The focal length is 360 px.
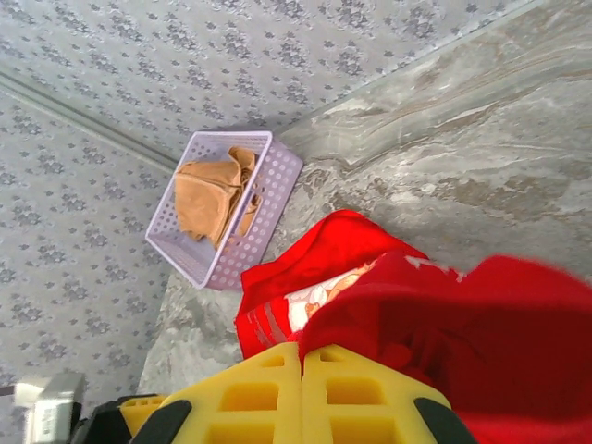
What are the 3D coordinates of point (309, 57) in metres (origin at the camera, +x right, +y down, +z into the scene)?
(0.018, -0.249, 0.544)

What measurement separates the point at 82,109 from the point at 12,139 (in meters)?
0.144

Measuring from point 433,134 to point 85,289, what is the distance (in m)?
0.725

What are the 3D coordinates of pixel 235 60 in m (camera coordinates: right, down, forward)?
(-0.099, -0.259, 0.576)

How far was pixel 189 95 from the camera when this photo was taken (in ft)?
2.222

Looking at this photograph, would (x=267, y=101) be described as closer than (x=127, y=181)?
Yes

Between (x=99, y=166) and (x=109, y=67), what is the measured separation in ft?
0.814

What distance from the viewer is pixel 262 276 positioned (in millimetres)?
524

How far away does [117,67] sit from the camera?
63.7 centimetres

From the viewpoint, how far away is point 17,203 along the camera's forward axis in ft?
2.263

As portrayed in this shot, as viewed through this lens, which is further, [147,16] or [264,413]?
[147,16]

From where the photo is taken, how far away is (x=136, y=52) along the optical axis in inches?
23.35

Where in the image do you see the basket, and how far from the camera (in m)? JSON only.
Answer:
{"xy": [264, 199], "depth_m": 0.550}

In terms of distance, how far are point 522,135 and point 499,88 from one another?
0.228 ft

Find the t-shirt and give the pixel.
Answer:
[499,333]

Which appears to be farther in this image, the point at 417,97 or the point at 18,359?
the point at 18,359

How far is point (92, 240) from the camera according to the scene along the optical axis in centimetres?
77.2

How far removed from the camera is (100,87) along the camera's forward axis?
697 millimetres

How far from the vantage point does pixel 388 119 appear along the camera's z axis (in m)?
0.486
